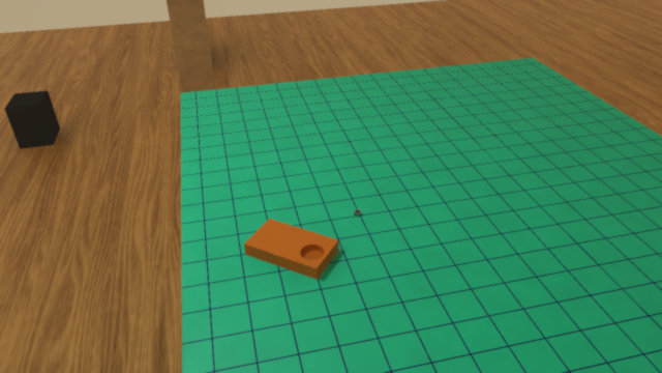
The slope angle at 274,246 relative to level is 0°.
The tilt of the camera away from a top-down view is 57°.
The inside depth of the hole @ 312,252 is 0.011 meters.
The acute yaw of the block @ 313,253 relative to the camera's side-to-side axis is 27°.
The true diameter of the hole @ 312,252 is 0.038 meters.
